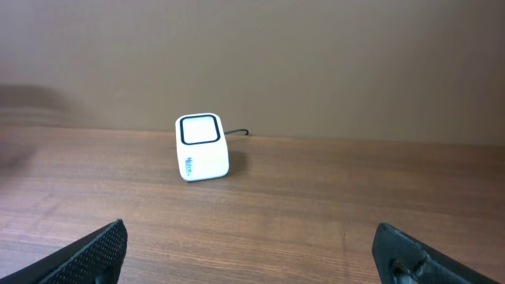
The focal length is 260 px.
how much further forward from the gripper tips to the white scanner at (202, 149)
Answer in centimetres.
34.2 cm.
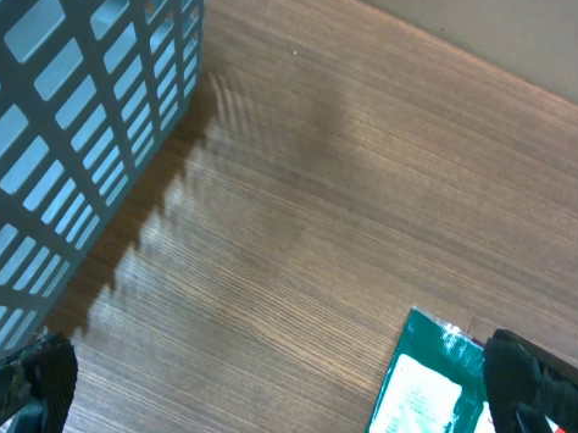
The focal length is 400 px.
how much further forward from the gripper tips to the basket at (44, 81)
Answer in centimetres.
9.4 cm.
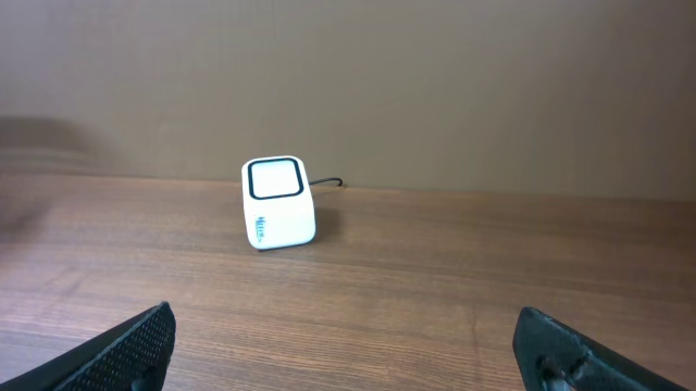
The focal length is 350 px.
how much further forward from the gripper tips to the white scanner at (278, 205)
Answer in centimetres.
34.2 cm.
